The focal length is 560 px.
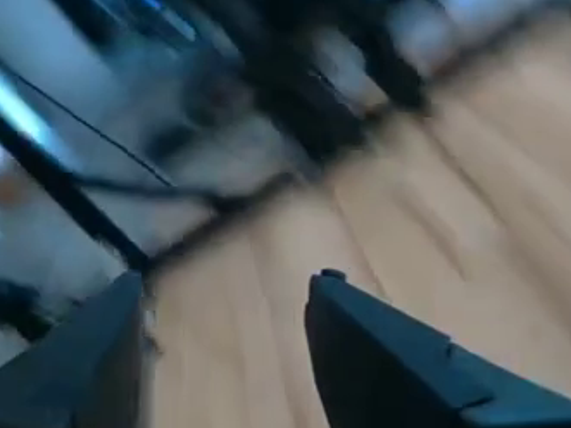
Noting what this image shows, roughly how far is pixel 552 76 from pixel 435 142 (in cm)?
15.4

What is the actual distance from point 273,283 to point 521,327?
31.9 centimetres

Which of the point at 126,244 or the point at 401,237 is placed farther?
the point at 126,244

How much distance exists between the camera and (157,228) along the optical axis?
0.95m

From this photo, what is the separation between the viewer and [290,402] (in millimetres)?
602

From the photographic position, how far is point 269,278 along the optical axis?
77.5 cm

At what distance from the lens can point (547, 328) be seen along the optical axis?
1.702 ft

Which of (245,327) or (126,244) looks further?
(126,244)

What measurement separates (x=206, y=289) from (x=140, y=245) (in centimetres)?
15.6

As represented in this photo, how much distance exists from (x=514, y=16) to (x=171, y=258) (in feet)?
2.13

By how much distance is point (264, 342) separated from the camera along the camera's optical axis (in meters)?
0.69

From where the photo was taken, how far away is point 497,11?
0.94 meters

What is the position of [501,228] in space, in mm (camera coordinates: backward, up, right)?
(-625, -14, 215)

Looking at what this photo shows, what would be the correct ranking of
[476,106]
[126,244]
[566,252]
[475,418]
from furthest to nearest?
[126,244] > [476,106] > [566,252] > [475,418]

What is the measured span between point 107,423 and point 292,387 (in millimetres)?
568

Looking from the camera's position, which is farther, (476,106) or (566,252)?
(476,106)

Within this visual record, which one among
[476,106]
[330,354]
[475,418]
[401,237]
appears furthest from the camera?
[476,106]

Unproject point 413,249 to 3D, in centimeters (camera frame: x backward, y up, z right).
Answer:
(-67.0, -3.9, 13.8)

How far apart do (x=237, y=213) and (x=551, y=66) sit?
1.562 feet

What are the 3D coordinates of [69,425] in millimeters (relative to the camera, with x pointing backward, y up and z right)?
(-54, -21, -22)

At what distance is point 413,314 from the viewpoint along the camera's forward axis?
0.60m

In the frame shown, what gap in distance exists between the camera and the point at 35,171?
0.79 meters

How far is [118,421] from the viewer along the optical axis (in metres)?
0.08
